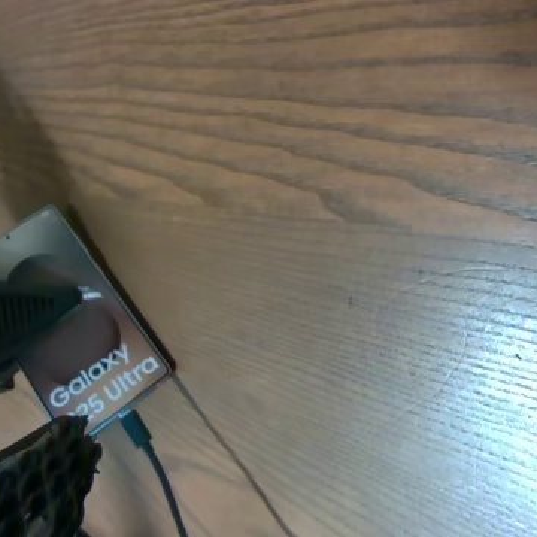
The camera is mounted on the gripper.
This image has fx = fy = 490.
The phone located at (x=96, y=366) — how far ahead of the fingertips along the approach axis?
19.1 cm from the fingertips.
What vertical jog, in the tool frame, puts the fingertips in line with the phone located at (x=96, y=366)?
It's 12.2 cm down in the gripper's frame.
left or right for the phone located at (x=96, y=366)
The phone located at (x=96, y=366)? left.
